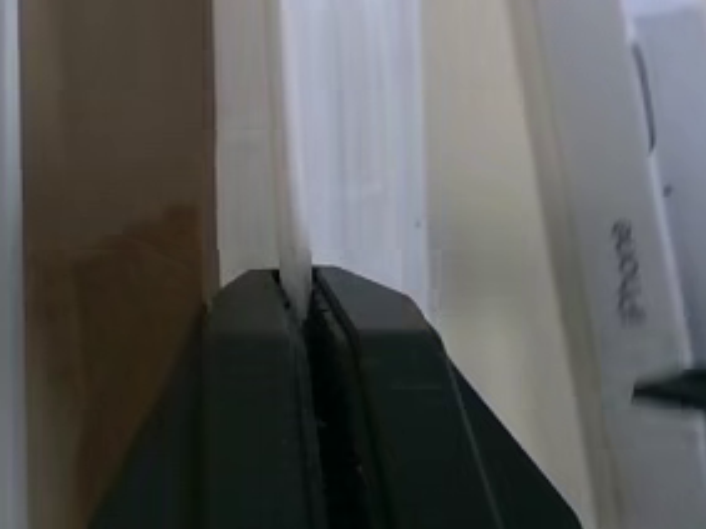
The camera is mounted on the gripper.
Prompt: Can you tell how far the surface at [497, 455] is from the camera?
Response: 71 millimeters

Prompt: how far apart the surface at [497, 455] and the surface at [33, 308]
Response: 83 millimeters

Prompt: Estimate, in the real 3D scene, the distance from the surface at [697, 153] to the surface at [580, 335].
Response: 96 millimeters

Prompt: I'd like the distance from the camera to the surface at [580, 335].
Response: 316 millimeters

